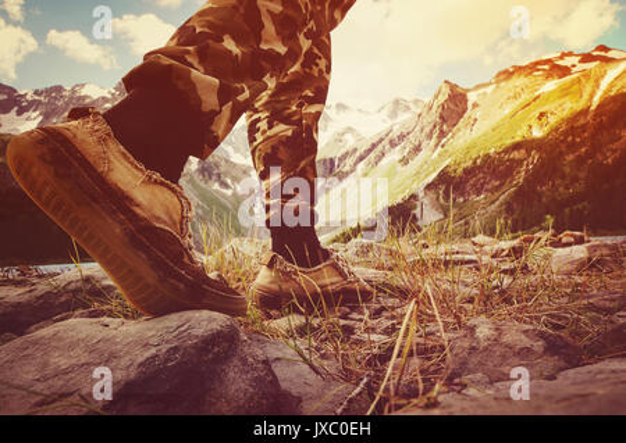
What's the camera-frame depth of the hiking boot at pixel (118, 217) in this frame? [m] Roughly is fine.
0.37 m.

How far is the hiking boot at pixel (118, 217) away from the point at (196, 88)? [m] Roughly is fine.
0.14 m.

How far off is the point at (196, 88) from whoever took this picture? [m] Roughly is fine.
0.37 m.

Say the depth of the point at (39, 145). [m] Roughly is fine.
0.35 m.

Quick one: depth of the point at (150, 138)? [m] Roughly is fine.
0.39 m.

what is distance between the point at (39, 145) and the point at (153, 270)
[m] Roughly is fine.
0.15 m.

